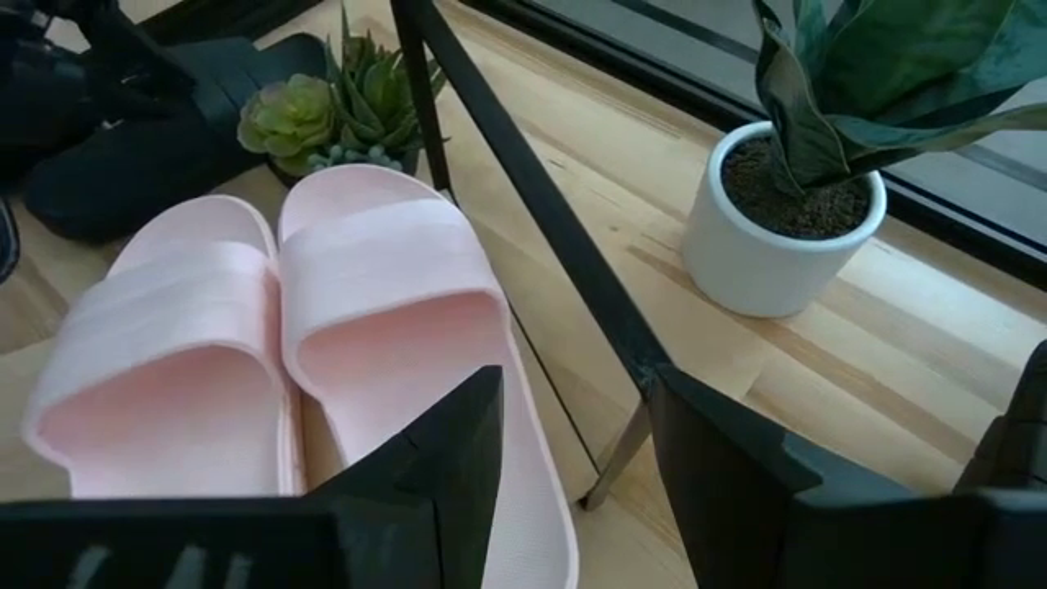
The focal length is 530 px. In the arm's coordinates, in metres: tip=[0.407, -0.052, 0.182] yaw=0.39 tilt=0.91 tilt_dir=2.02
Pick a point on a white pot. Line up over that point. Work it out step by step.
White pot: pixel (786, 215)
Spot straight below the gripper: (580, 525)
Offset right in the picture ≈ 0.117 m
Offset up in the picture ≈ 0.144 m
Picture right, in the arm's axes = (cos(yaw), sin(yaw)) = (cos(0.39), sin(0.39)) = (0.925, 0.380)
Picture up, in the arm's axes = (-sin(yaw), cos(yaw)) = (-0.380, 0.925)
Move = offset right × picture right + offset up × picture up = 0.117 × (0.925, 0.380) + 0.144 × (-0.380, 0.925) = (0.054, 0.178) m
Goal = tip + move = (0.407, -0.052) + (0.054, 0.178) = (0.461, 0.126) m
Distance to move = √(0.054² + 0.178²) = 0.186 m
Already lined up (within 0.02 m)? 0.186 ≥ 0.02, so no
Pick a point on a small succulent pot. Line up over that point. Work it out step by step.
Small succulent pot: pixel (336, 105)
Spot straight below the gripper: (580, 525)
Offset right in the picture ≈ -0.135 m
Offset up in the picture ≈ 0.218 m
Picture right, in the arm's axes = (cos(yaw), sin(yaw)) = (cos(0.39), sin(0.39)) = (0.925, 0.380)
Picture up, in the arm's axes = (-sin(yaw), cos(yaw)) = (-0.380, 0.925)
Move = offset right × picture right + offset up × picture up = -0.135 × (0.925, 0.380) + 0.218 × (-0.380, 0.925) = (-0.208, 0.150) m
Goal = tip + move = (0.407, -0.052) + (-0.208, 0.150) = (0.199, 0.098) m
Distance to move = √((-0.208)² + 0.150²) = 0.256 m
Already lined up (within 0.02 m)? 0.256 ≥ 0.02, so no
